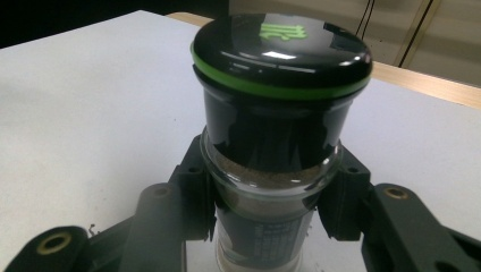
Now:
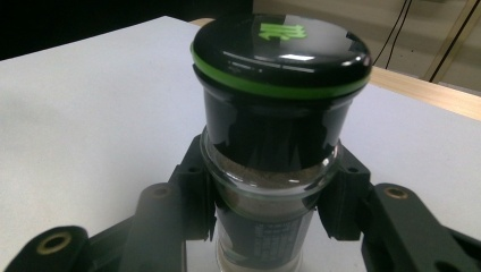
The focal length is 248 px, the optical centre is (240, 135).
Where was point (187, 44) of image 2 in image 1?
[161, 35]
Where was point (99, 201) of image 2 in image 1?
[85, 158]
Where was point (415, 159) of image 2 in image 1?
[349, 117]
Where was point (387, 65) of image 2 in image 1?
hidden
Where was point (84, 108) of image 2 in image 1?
[67, 90]
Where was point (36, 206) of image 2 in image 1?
[32, 165]
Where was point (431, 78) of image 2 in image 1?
[399, 66]
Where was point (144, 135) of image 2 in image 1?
[123, 109]
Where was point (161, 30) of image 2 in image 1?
[137, 23]
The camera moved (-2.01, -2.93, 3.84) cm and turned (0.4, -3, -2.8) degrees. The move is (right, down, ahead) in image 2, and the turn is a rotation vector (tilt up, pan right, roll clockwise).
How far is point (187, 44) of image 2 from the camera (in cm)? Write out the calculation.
Same point in image 1: (161, 35)
Lens distortion: small
Corrected for the turn = (161, 35) rotated by (-0.4, 3, 2.8) degrees = (180, 35)
Parallax in y = 35 - 44 = -9 px, too small to triangulate
Depth by eye ≈ 36.4 cm
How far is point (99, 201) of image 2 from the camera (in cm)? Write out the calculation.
Same point in image 1: (85, 158)
Lens distortion: small
Corrected for the turn = (85, 158) rotated by (-0.4, 3, 2.8) degrees = (101, 152)
Parallax in y = 152 - 201 = -49 px
Pixels from centre = 152 - 135 = 17 px
Depth = (focal length · move down - pixels from centre · move ahead) / parallax = (248 · (-2.93) - 17 · 3.84) / (-49) = (-726.64 - 65.28) / (-49) = -791.92 / (-49) = 16.2 cm
